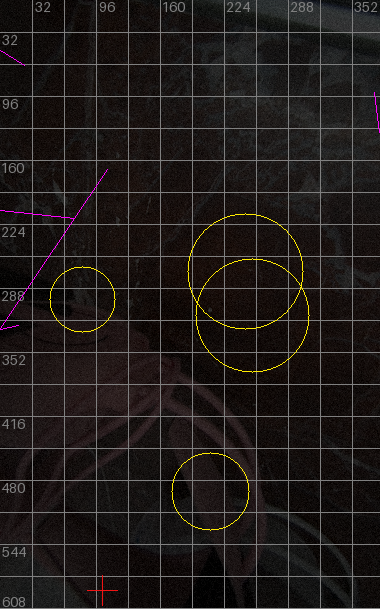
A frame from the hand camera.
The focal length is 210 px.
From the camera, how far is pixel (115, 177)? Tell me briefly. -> 0.194m or so.
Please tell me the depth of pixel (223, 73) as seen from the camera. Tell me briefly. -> Pixel (223, 73) sits about 0.144m away.
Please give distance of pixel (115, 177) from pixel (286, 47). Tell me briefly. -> Roughly 0.140m in a straight line.
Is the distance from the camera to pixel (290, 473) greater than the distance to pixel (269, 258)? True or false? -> True
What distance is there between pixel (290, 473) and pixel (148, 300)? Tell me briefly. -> My estimate is 0.211m.
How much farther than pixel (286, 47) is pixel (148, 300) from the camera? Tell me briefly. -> Estimated 0.088m.
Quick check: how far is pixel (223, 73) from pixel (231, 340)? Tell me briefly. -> Around 0.196m, point to point.
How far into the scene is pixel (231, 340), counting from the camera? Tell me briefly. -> Maybe 0.193m.
